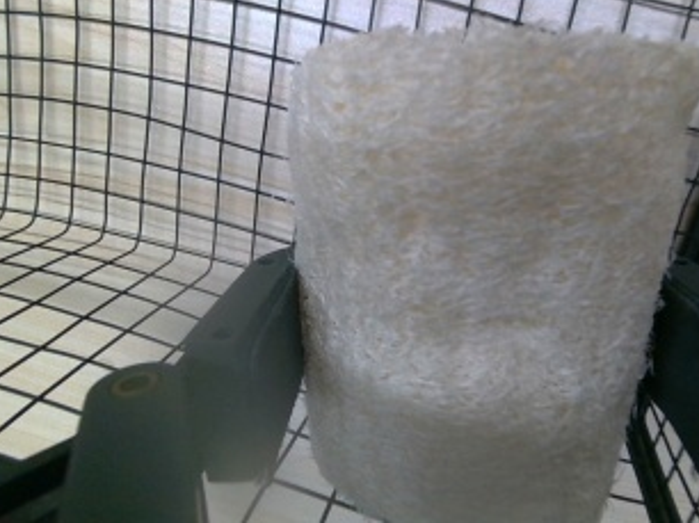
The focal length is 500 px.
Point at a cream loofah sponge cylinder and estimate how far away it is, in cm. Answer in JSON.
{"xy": [487, 140], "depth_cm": 5.8}
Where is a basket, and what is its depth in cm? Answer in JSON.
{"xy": [115, 190], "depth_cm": 16.2}
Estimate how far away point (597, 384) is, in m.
0.07
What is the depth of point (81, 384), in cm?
18.9
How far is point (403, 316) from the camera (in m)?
0.07
